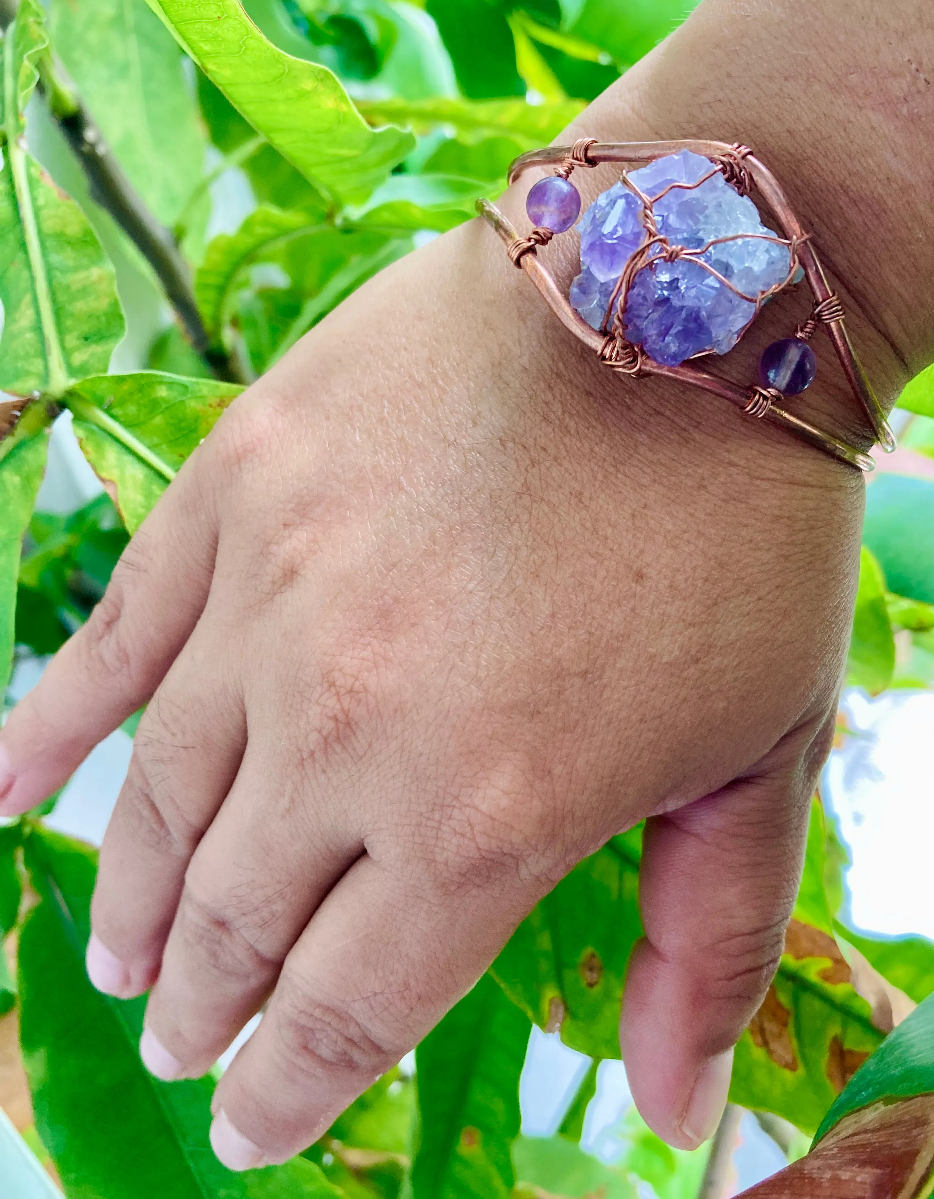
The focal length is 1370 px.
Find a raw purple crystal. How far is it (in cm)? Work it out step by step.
Pixel: (679, 284)
Endpoints: (580, 236), (779, 282)
Apparent size = sqrt((779 - 580)**2 + (282 - 236)**2) = 204 px
True size ~ 2.9 cm
Depth = focal length * true size / apparent size = 1370 * 2.9 / 204 = 19.5 cm
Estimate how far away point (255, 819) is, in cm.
21.9
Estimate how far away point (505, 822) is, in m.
0.20
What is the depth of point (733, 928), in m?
0.22
